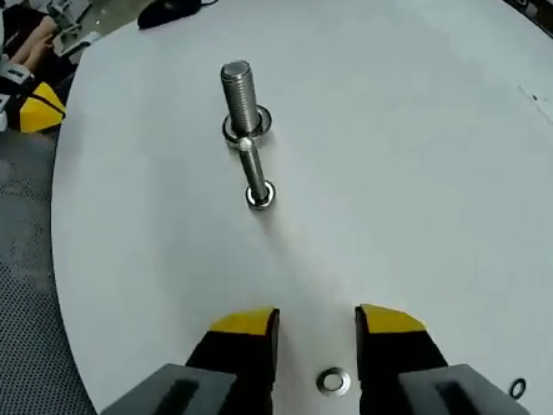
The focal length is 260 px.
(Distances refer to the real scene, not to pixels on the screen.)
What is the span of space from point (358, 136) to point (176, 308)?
0.181 m

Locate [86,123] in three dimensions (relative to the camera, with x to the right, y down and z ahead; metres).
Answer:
(-0.225, -0.092, 0.238)

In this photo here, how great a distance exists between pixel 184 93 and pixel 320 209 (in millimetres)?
178

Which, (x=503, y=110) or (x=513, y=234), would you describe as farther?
(x=503, y=110)

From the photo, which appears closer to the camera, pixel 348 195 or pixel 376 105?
pixel 348 195

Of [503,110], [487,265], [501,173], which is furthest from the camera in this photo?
[503,110]

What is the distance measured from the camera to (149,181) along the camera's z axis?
19.4cm

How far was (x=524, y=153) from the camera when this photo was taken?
0.176m

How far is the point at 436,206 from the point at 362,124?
89 millimetres

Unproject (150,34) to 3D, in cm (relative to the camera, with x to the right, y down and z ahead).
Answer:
(-20.6, -26.1, 31.2)

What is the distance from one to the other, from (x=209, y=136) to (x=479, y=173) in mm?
230

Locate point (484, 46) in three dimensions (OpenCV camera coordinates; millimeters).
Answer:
(322, -251, 258)

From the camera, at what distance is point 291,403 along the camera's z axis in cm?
12.4

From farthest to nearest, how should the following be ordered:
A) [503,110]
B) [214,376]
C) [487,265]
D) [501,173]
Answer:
[503,110] → [501,173] → [487,265] → [214,376]

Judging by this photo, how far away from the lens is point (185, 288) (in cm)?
15.8

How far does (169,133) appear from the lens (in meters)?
0.213

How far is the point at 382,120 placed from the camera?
0.200 metres

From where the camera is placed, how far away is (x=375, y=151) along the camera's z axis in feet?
0.617

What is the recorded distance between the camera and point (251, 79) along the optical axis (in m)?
0.149

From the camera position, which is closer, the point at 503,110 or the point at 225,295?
the point at 225,295

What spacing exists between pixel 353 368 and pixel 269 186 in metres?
0.127

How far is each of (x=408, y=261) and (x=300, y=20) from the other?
12.39 inches

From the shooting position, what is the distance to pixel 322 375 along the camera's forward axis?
12.9cm
